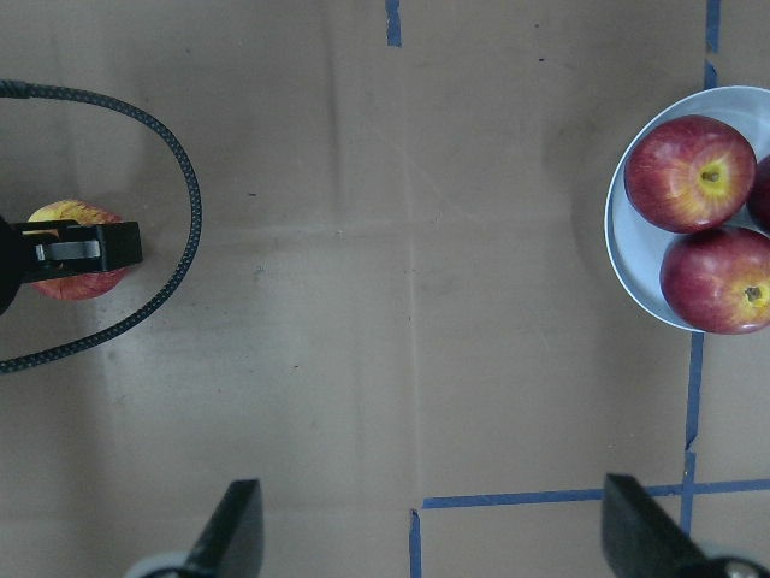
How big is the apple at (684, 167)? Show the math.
Actual size ≈ 7.5 cm
Edge pixels: (649, 133), (731, 214)
Apparent size = √((731 - 649)² + (214 - 133)²) = 115 px
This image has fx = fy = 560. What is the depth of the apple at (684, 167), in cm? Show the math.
Distance from the camera = focal length · actual size / apparent size = 560 · 7.5 / 115 = 36.5 cm
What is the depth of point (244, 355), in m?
0.45
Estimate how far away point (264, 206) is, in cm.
43.2
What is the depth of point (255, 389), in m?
0.46
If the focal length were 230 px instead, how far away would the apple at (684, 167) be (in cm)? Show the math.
Distance from the camera = focal length · actual size / apparent size = 230 · 7.5 / 115 = 15.0 cm
